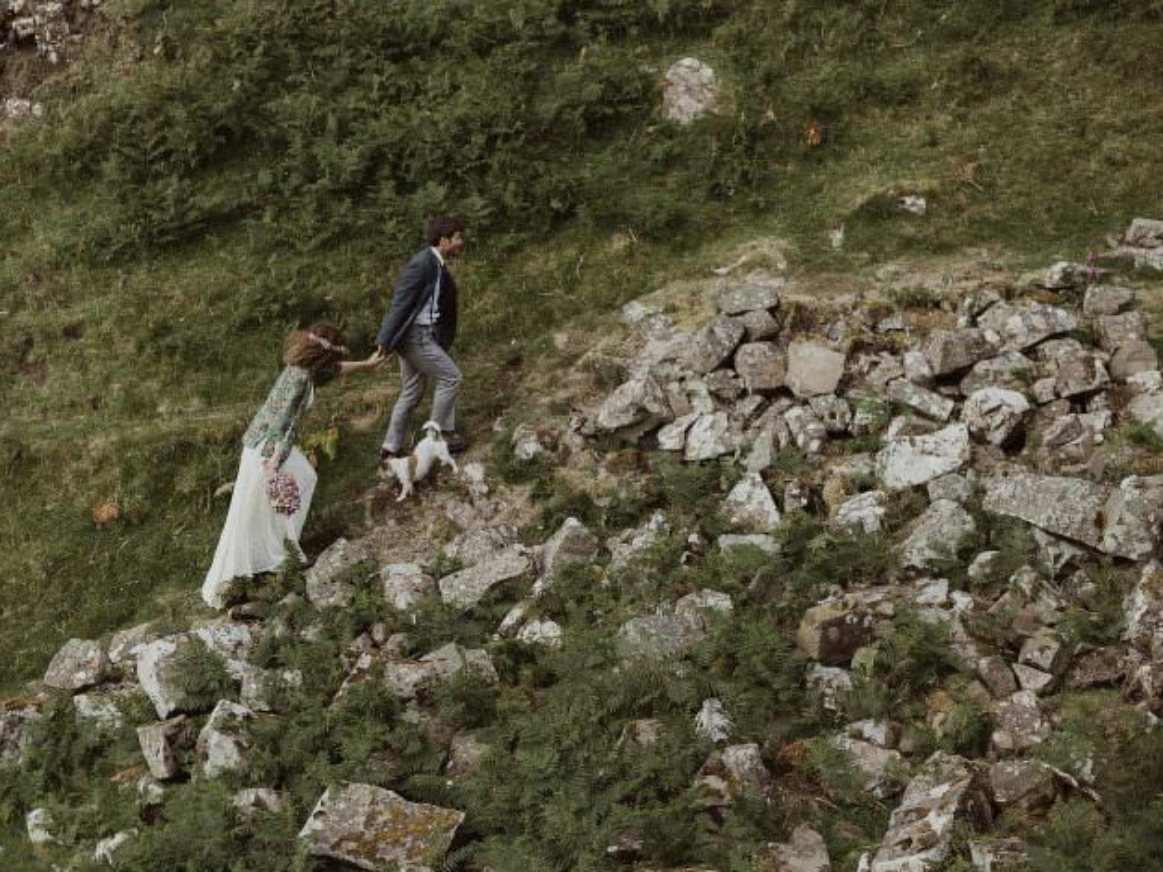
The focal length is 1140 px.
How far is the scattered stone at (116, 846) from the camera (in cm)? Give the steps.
Opposite edges: (97, 860), (130, 829)
True size ≈ 29.7 cm
Size in pixels = √((130 - 97)² + (860 - 829)²) = 45 px
Depth = focal length × true size / size in pixels = 1140 × 29.7 / 45 = 752.4 cm
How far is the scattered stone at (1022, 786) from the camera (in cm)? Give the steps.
Opposite edges: (987, 783), (1057, 783)
True size ≈ 39.0 cm
Size in pixels = 1057 - 987 = 70 px
Depth = focal length × true size / size in pixels = 1140 × 39.0 / 70 = 635.1 cm
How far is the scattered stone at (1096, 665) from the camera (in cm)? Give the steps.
Opposite edges: (1067, 677), (1126, 669)
True size ≈ 37.8 cm
Size in pixels = √((1126 - 1067)² + (677 - 669)²) = 60 px
Depth = focal length × true size / size in pixels = 1140 × 37.8 / 60 = 718.2 cm
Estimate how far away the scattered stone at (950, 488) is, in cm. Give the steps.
Opposite edges: (926, 486), (974, 489)
True size ≈ 38.2 cm
Size in pixels = √((974 - 926)² + (489 - 486)²) = 48 px
Depth = focal length × true size / size in pixels = 1140 × 38.2 / 48 = 907.2 cm
